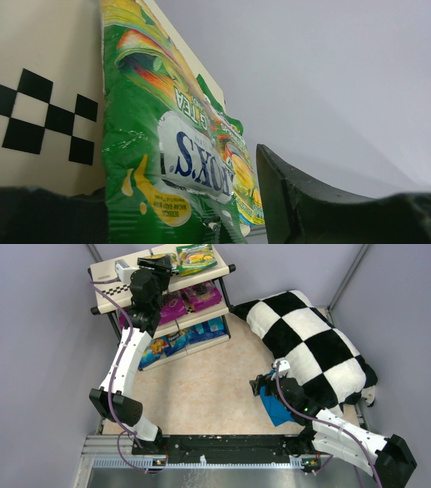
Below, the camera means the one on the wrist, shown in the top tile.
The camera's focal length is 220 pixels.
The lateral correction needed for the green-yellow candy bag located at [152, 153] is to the left.
